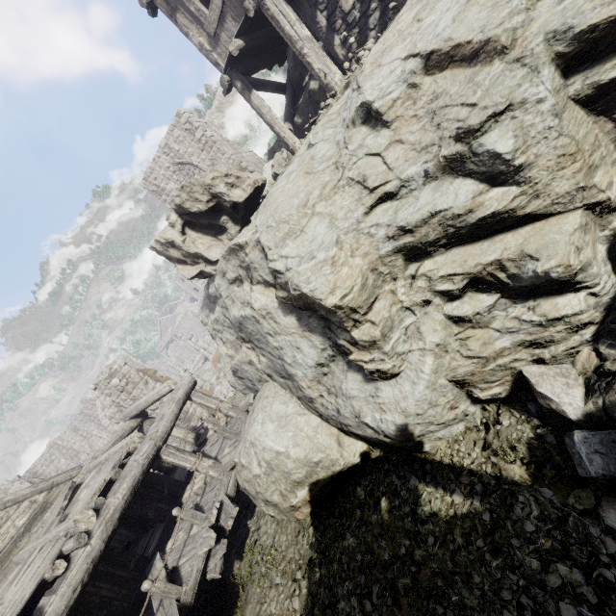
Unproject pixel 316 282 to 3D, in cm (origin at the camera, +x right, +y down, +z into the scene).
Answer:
(14, -43, 523)

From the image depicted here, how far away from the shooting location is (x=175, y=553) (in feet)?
25.4

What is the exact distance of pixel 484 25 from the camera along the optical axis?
156 inches

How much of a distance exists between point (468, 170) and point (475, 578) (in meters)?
5.69

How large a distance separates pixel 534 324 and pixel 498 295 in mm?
634

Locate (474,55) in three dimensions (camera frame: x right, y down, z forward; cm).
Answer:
(222, -335, 409)

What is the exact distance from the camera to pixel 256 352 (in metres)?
9.39

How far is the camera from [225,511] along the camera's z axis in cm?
798

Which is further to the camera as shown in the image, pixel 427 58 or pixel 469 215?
pixel 427 58

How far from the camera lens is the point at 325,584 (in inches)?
246

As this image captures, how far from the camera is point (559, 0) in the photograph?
3.65 metres

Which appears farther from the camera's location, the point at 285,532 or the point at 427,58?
the point at 285,532

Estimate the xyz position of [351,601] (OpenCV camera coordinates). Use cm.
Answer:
(80, 533, 560)

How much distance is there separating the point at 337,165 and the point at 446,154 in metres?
2.07

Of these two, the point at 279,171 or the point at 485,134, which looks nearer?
the point at 485,134

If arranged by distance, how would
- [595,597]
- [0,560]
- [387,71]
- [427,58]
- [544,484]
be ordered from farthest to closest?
1. [0,560]
2. [387,71]
3. [427,58]
4. [544,484]
5. [595,597]

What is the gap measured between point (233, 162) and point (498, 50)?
64.5ft

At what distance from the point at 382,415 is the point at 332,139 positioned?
17.9 ft

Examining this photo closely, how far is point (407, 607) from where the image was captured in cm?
480

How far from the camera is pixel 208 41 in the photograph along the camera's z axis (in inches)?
358

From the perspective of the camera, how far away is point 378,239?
5.11m

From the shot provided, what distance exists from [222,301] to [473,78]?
7.85 meters

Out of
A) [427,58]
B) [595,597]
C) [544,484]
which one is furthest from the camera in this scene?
[427,58]
